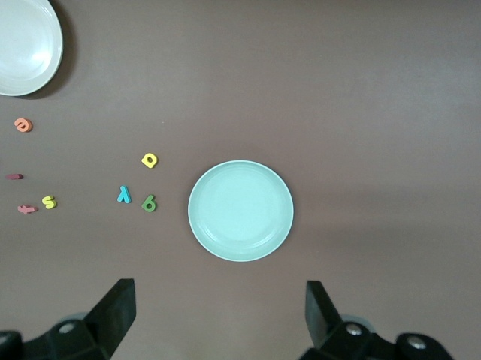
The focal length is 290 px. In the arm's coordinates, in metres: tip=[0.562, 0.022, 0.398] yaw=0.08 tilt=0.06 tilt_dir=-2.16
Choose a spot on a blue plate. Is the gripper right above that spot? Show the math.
Blue plate: pixel (241, 206)
Spot straight below the gripper: (242, 178)
Gap right in the picture ≈ -0.002 m
Gap up in the picture ≈ -0.055 m
Picture right, in the arm's axes = (cos(yaw), sin(yaw)) = (cos(0.08), sin(0.08)) = (0.997, 0.080)
Picture up, in the arm's axes = (-sin(yaw), cos(yaw)) = (-0.080, 0.997)
Move = gap right × picture right + gap up × picture up = -0.002 × (0.997, 0.080) + (-0.055) × (-0.080, 0.997) = (0.002, -0.055) m
New position = tip + move = (0.562, 0.022) + (0.002, -0.055) = (0.564, -0.033) m
Length of the move = √(0.002² + (-0.055)²) = 0.055 m
Lined up (within 0.02 m)? 0.055 ≥ 0.02, so no
